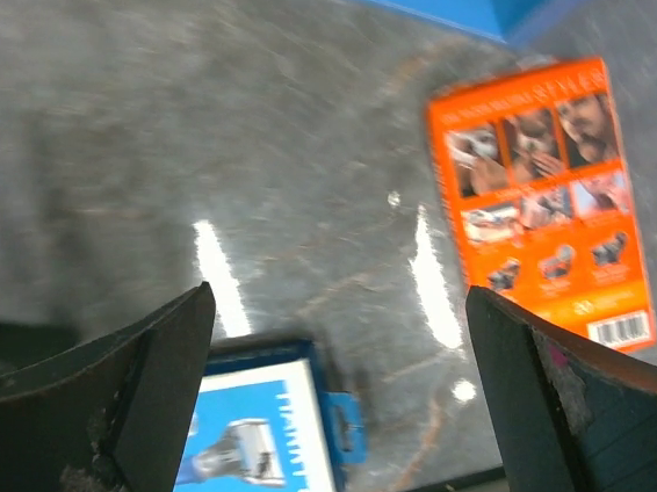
Work out how far left or right the orange box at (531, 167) is from the claw. [meters] Answer in JSON. Positive means right. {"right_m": 0.110}
how far ahead along the gripper direction is the orange box
[meters] Answer in JSON. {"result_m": 0.115}
